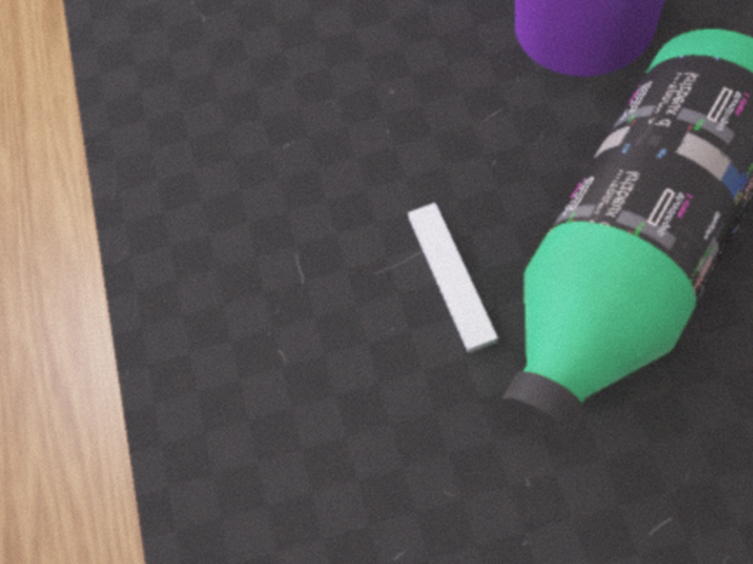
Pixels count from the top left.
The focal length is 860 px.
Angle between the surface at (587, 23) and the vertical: 2°
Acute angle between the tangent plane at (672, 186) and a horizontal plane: 9°
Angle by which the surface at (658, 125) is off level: 22°
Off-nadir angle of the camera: 29°
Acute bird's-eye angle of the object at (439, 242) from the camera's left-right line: 70°
